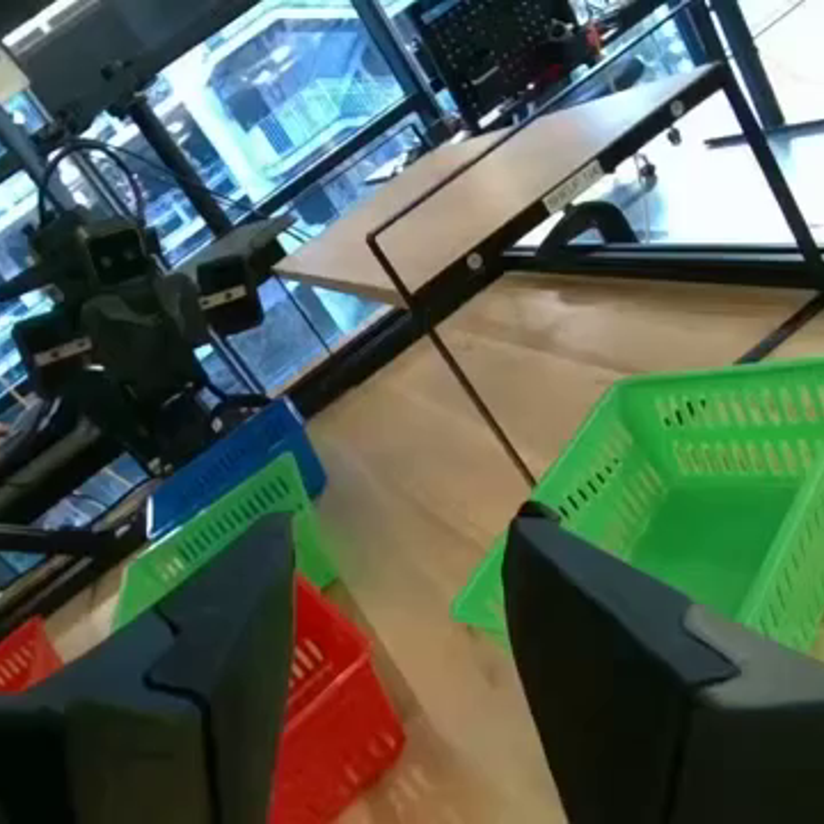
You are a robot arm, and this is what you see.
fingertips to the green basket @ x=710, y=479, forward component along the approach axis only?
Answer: 21.8 cm
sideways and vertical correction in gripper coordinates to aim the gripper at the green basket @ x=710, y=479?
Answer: 16.4 cm right, then 9.4 cm down
